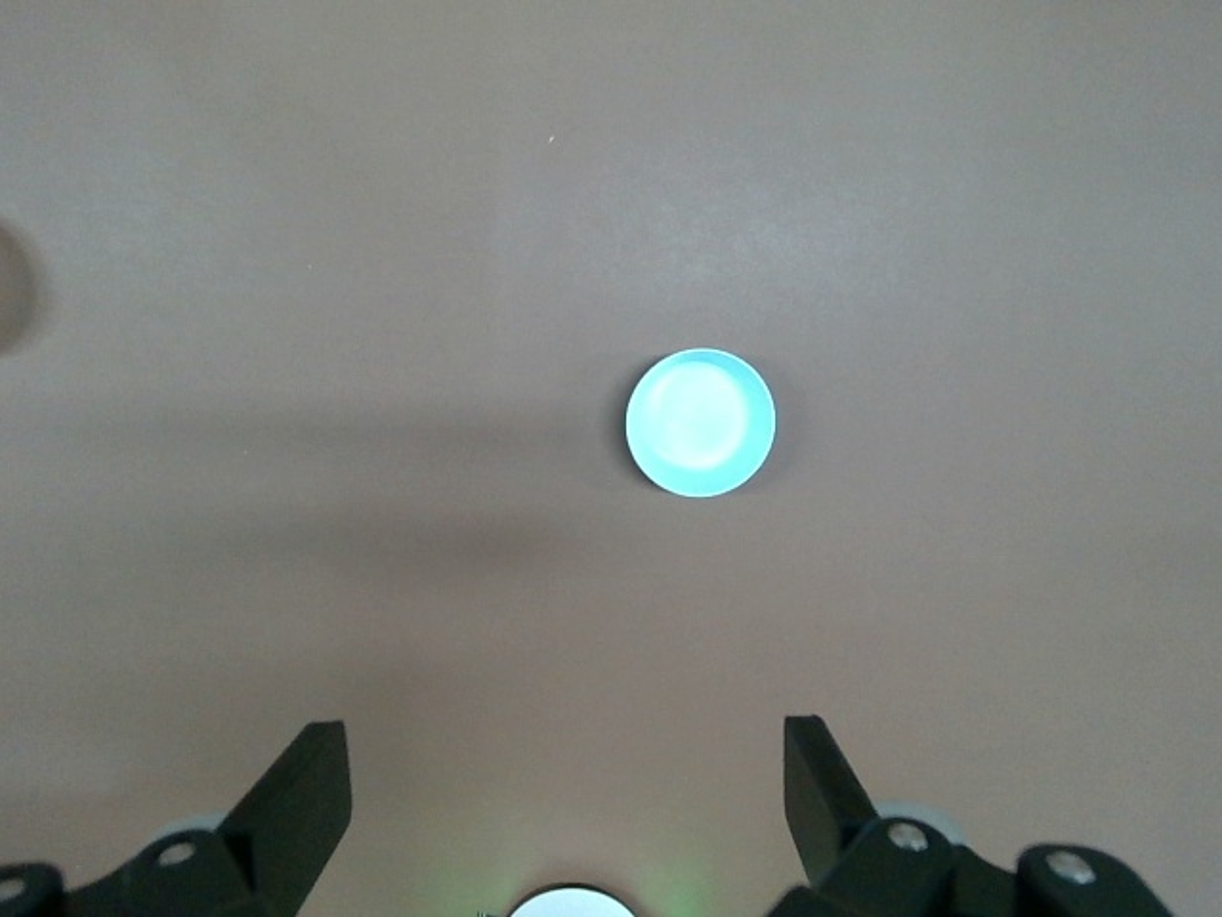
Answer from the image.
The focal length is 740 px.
Prompt: Quick check: width of the light blue bowl at (x=703, y=425) (millimeters)? No need to be exact. Answer in JSON.
Response: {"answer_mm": 125}

Prompt: Range to the light blue bowl at (x=703, y=425) (millimeters)? No need to be exact. Answer in JSON.
Response: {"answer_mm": 637}

